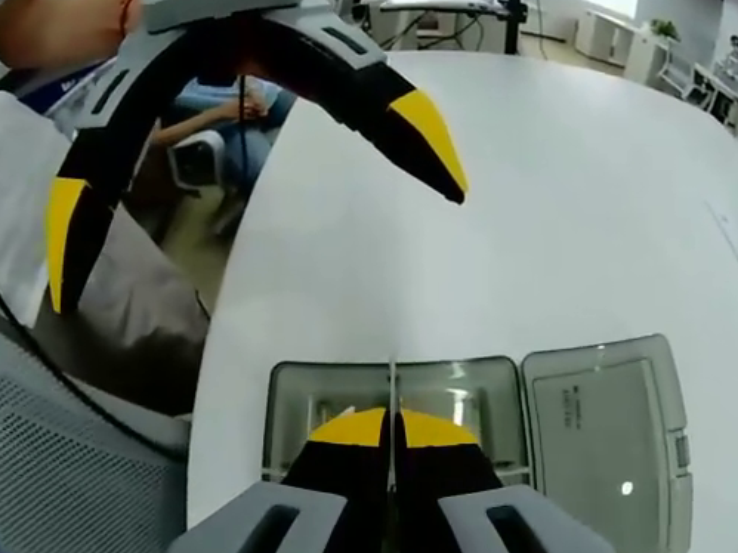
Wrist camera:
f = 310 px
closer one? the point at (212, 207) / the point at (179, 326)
the point at (179, 326)
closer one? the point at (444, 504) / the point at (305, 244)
the point at (444, 504)
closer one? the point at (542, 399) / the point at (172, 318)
the point at (542, 399)
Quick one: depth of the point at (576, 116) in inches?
roughly 13.1in
